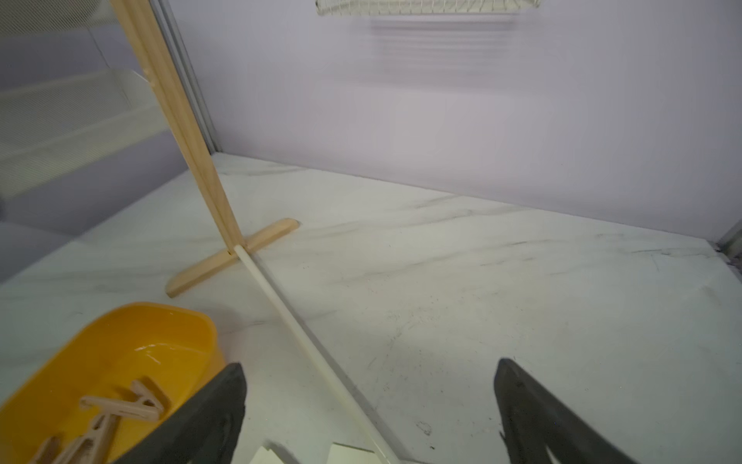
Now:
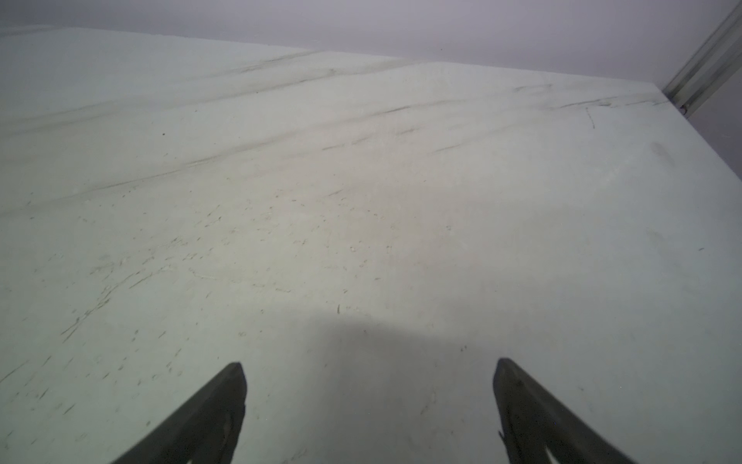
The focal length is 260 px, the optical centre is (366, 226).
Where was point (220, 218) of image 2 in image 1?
[438, 299]
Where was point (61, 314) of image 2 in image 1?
[383, 336]
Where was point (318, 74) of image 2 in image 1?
[462, 213]
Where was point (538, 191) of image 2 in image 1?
[620, 309]
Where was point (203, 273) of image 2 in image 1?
[439, 327]
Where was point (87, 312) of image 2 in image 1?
[394, 337]
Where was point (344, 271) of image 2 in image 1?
[511, 338]
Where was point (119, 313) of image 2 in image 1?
[408, 340]
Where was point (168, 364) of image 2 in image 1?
[440, 368]
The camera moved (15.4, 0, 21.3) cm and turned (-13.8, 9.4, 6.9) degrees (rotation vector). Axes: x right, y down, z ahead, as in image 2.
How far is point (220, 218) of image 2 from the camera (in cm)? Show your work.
Same point in image 1: (438, 299)
Lens distortion: small
Corrected for the turn = (438, 299) rotated by (13.8, -9.4, -6.9) degrees = (396, 227)
Shift in x = 396 - 220 = 176 px
Pixels from centre = 396 - 366 = 30 px
Depth = (focal length * move right - pixels from centre * move ahead) / shift = (260 * 15.4 - 30 * 21.3) / 176 = (4004 - 639) / 176 = 3365 / 176 = 19.1 cm
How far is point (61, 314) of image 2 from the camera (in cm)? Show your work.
Same point in image 1: (383, 336)
Lens distortion: small, but non-square pixels can throw off triangulation
Estimated depth ≈ 15.2 cm
